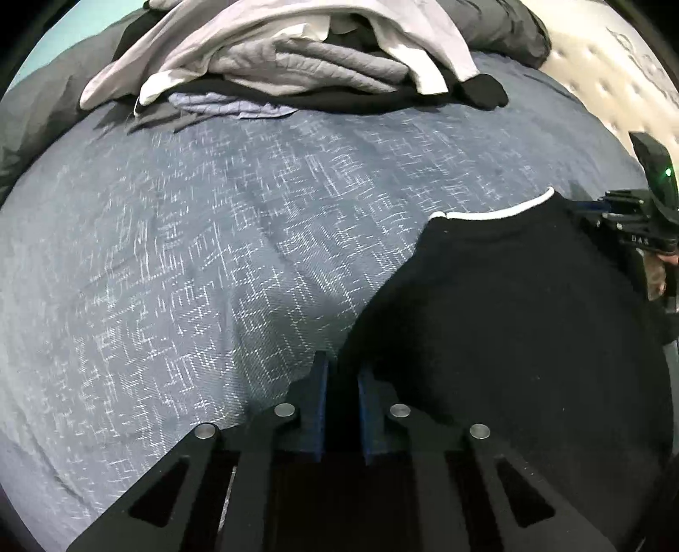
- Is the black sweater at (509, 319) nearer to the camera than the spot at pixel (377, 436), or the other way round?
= spot at pixel (377, 436)
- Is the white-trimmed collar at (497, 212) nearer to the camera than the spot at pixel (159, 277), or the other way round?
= spot at pixel (159, 277)
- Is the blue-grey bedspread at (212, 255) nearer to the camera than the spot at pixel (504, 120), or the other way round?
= blue-grey bedspread at (212, 255)
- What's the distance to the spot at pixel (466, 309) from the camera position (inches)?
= 5.4
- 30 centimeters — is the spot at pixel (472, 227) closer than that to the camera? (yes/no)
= Yes
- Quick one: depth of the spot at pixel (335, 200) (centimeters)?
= 17.4
